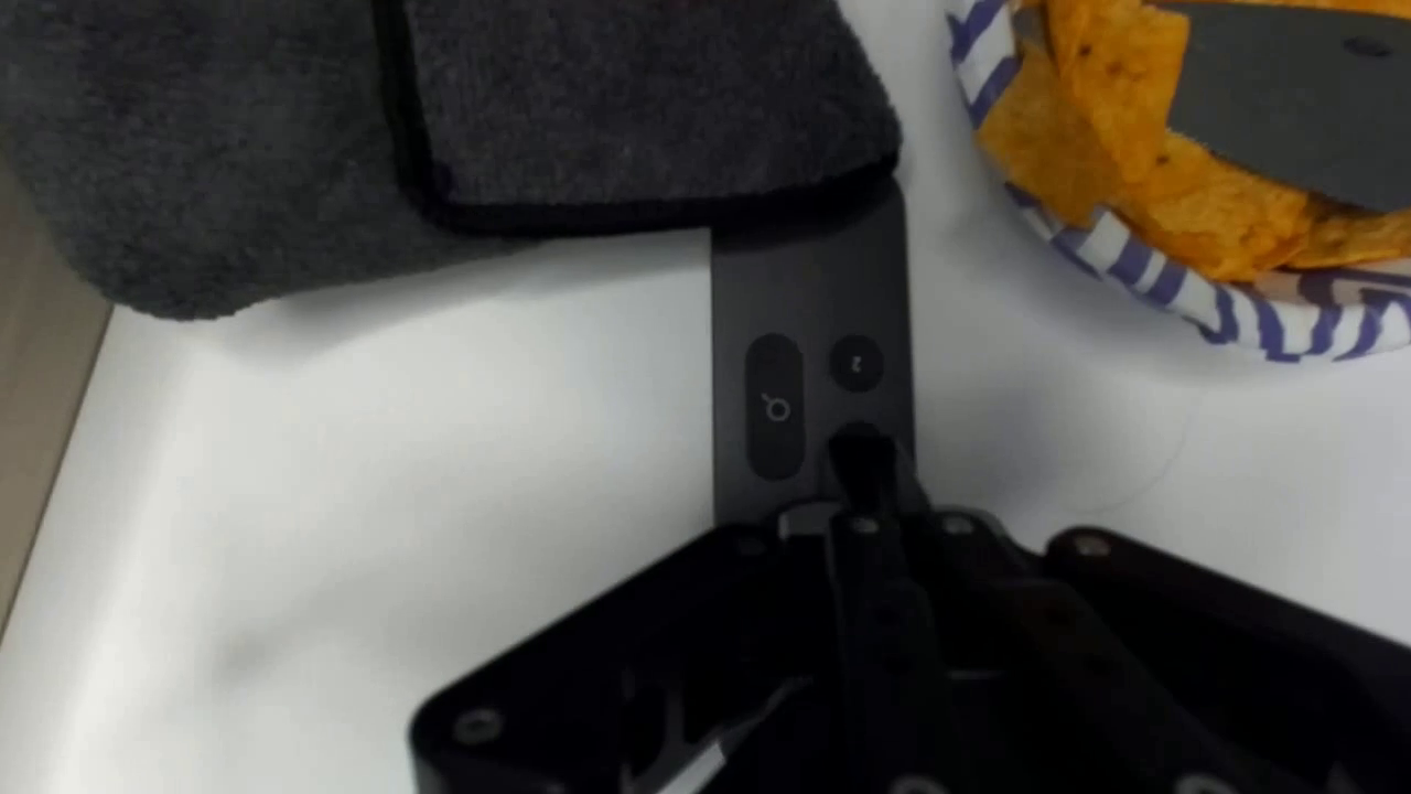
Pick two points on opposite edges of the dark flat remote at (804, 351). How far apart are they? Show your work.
Real span ~ 4.6 cm
Edges: (712, 355), (910, 347)
Span in pixels = sqrt((910 - 712)**2 + (355 - 347)**2) = 198 px
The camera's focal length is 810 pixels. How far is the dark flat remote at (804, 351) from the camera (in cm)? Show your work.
Distance = focal length * real span / span in pixels = 810 * 4.6 / 198 = 18.8 cm
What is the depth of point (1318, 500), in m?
0.201
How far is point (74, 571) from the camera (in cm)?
16.1
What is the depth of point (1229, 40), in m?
0.190
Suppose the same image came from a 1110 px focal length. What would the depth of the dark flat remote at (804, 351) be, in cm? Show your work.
Distance = focal length * real span / span in pixels = 1110 * 4.6 / 198 = 25.8 cm
